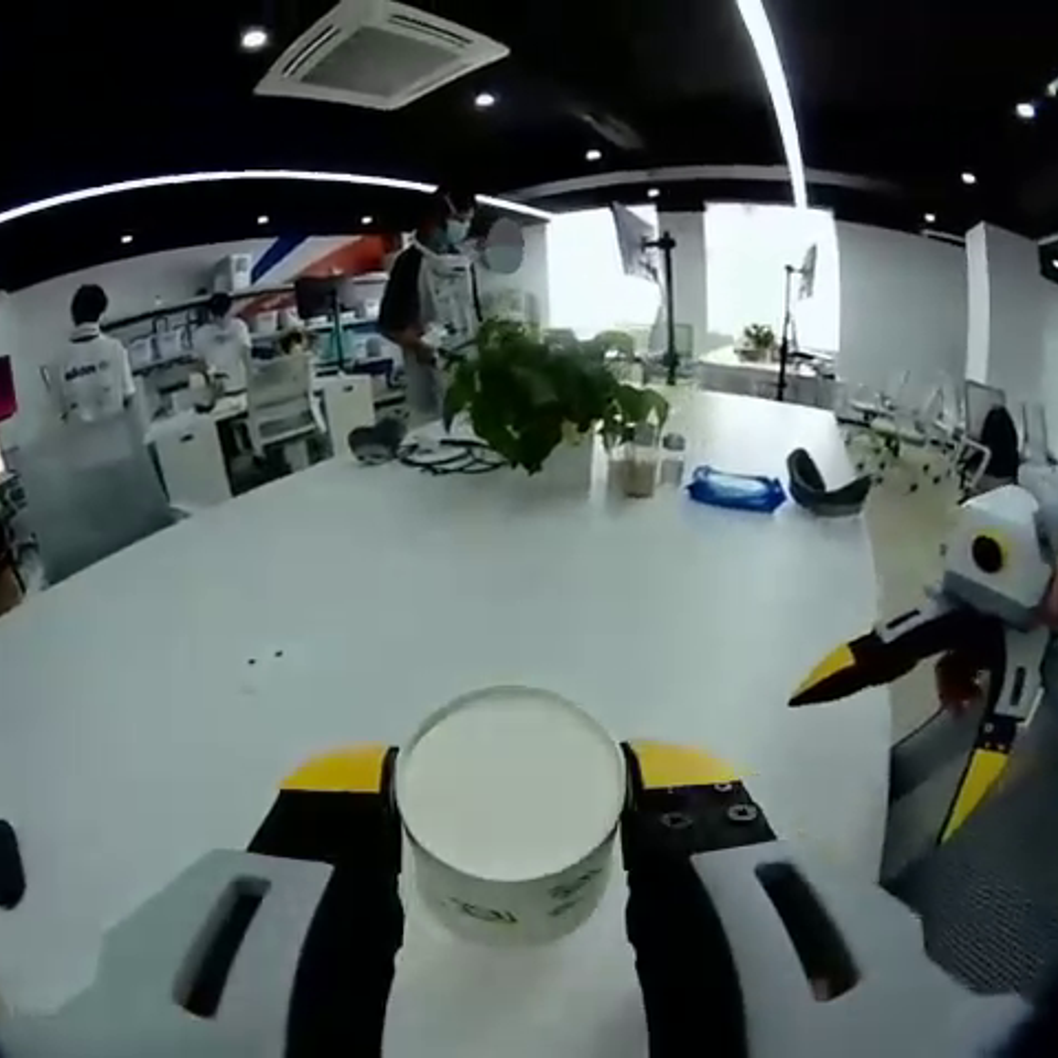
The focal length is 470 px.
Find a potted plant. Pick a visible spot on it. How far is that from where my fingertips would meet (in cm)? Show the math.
Where the fingertips would meet: at (493, 707), depth ≈ 12.4 cm
Potted plant: at (538, 391), depth ≈ 69.3 cm
Forward = object depth - fingertip depth = 69.3 - 12.4 = 56.9 cm
Right of the fingertips ≈ 5.8 cm
Down from the fingertips ≈ -26.0 cm
Straight-line distance = √(forward² + right² + down²) = √(56.9² + 5.8² + (-26.0)²) = 62.8 cm
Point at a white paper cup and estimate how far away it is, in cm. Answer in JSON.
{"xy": [508, 781], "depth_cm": 8.9}
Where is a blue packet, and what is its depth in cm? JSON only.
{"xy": [715, 486], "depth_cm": 75.3}
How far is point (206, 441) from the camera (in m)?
2.339
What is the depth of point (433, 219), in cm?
148.1
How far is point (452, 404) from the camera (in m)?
0.815
